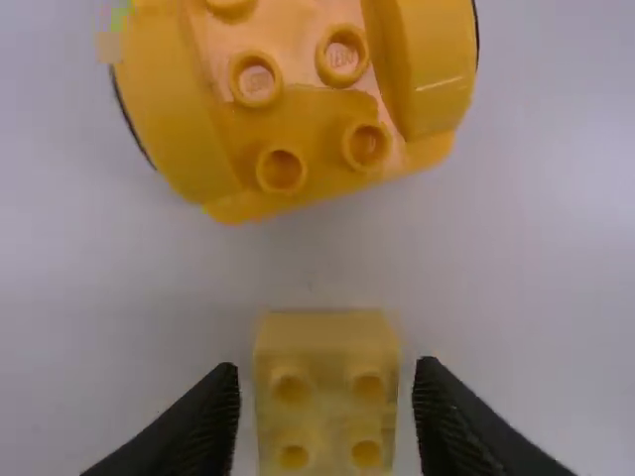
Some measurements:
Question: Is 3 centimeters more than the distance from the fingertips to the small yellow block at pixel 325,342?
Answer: yes

